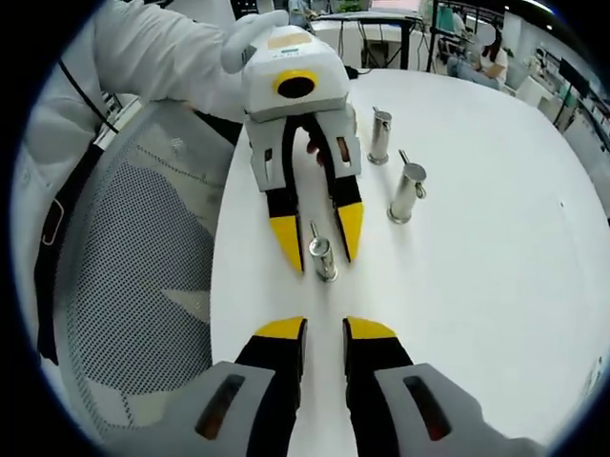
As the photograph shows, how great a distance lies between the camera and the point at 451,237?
173 mm

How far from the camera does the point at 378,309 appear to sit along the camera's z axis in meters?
0.155

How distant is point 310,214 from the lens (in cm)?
20.8

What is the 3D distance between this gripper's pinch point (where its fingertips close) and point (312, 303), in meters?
0.042

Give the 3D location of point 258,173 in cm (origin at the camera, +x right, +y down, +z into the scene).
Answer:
(-4.5, -4.5, 15.0)

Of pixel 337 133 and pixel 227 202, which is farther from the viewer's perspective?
pixel 227 202

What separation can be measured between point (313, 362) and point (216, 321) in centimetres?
10.0

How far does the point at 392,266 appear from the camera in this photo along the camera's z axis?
17.1 centimetres

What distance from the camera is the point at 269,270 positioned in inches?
7.30

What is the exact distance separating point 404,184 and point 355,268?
84 mm

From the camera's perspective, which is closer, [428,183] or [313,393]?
[313,393]

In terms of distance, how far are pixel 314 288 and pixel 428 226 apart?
12.9cm

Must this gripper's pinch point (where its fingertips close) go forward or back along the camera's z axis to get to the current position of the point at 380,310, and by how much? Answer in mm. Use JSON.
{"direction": "forward", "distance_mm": 29}

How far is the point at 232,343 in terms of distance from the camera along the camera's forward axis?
0.510ft

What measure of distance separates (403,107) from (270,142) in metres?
0.283

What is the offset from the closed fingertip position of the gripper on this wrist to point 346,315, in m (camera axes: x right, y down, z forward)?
(0.021, 0.010, 0.032)

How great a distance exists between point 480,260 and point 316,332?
0.586 ft

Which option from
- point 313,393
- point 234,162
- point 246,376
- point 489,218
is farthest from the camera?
point 234,162

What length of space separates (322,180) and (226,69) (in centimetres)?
15.8

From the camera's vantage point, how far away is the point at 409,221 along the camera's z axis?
0.619 ft

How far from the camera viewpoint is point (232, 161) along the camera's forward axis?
0.272 m

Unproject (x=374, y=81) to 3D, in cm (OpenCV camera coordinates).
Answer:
(13.0, -33.7, 35.1)

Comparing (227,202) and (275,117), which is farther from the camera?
(227,202)

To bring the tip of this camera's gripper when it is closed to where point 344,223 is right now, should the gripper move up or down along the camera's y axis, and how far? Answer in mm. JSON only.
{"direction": "up", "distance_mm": 67}

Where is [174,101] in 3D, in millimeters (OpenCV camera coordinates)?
(-209, -190, 195)

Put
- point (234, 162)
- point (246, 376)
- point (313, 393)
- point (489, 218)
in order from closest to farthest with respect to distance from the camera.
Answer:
point (246, 376) < point (313, 393) < point (489, 218) < point (234, 162)

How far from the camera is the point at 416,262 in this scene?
0.169 metres
